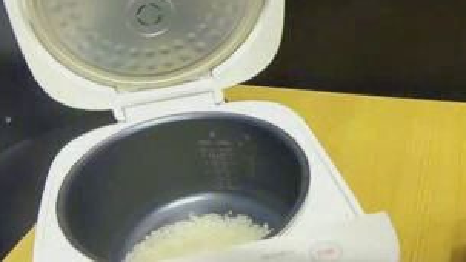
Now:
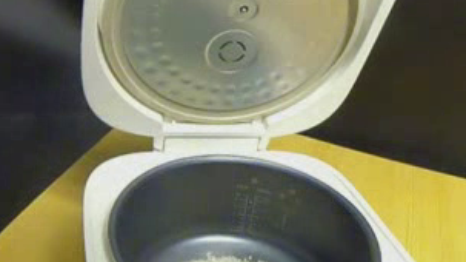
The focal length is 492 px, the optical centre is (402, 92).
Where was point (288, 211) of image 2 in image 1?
[251, 159]
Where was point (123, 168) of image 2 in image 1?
[77, 147]
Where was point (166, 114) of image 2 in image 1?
[118, 87]
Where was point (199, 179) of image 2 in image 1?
[156, 143]
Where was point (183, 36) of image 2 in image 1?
[101, 12]
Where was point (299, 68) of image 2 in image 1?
[224, 15]
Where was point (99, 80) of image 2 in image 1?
[47, 70]
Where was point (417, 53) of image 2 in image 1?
out of view
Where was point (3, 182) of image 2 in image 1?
hidden
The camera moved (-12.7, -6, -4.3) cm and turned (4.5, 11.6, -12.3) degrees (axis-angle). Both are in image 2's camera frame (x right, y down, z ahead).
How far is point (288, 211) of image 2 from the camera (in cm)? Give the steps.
In image 1: (251, 159)
Lens distortion: too large to triangulate
Estimated depth ≈ 42.1 cm
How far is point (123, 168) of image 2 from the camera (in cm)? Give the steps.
In image 1: (77, 147)
Lens distortion: too large to triangulate
Estimated depth ≈ 34.0 cm
